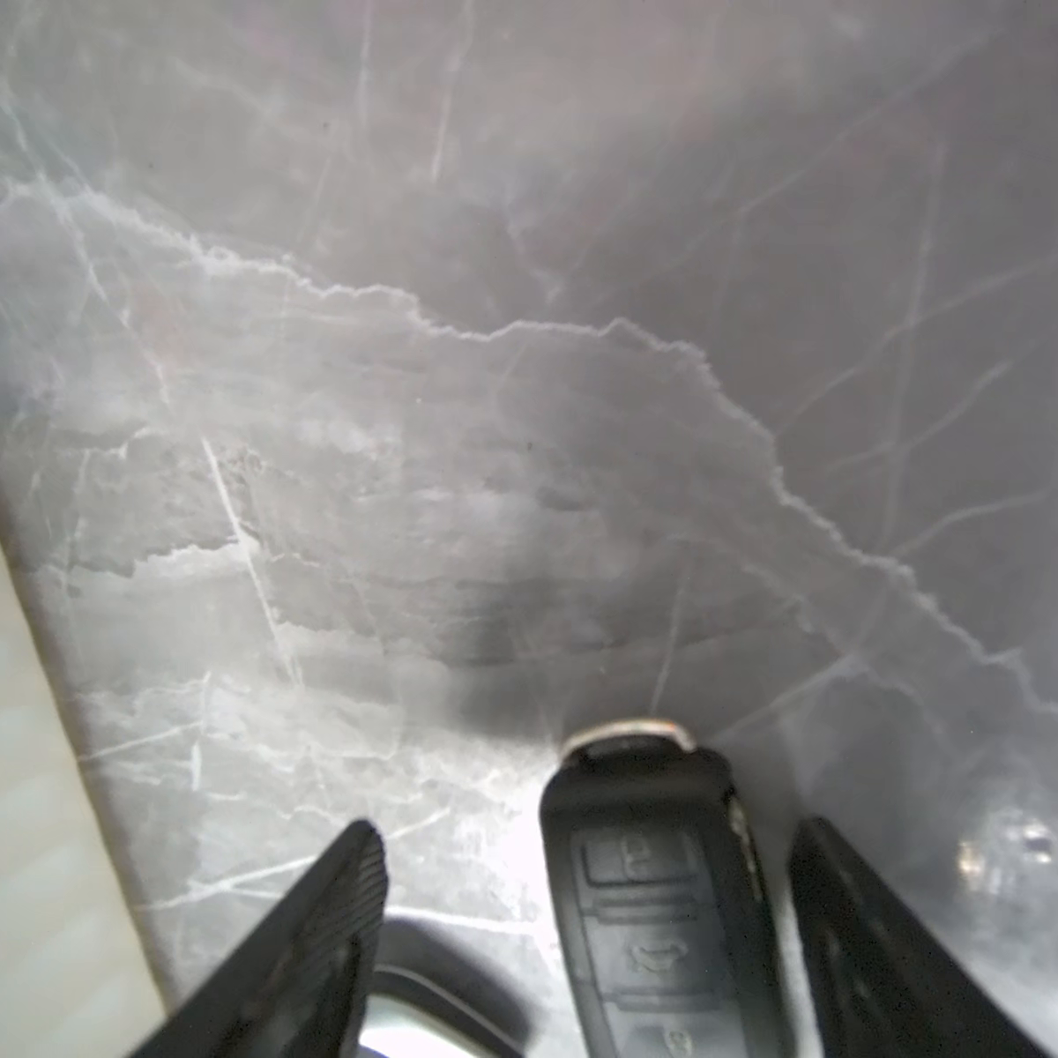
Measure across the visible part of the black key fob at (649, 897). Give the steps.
Actual size ≈ 3.0 cm
Edge pixels: (556, 915), (760, 877)
Apparent size = √((760 - 556)² + (915 - 877)²) = 208 px
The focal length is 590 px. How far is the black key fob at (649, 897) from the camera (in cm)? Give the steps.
Distance from the camera = focal length × actual size / apparent size = 590 × 3.0 / 208 = 8.5 cm
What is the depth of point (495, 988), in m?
0.120
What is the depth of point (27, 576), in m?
0.145
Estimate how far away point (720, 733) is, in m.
0.098
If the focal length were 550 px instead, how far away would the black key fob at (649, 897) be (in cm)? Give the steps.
Distance from the camera = focal length × actual size / apparent size = 550 × 3.0 / 208 = 7.9 cm
